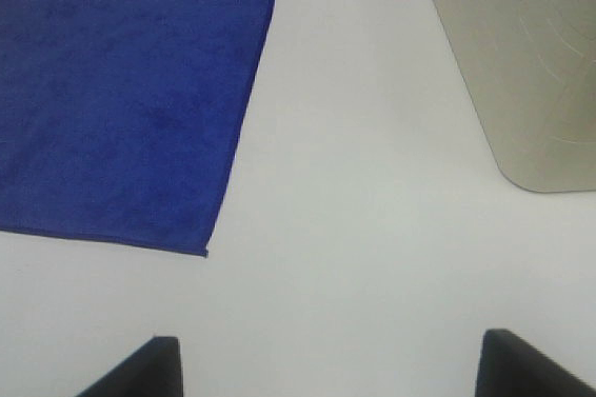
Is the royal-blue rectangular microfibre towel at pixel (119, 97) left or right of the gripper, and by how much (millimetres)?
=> Left 172 mm.
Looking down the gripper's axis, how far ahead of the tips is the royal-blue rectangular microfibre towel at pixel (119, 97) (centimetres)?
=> Roughly 37.4 cm.
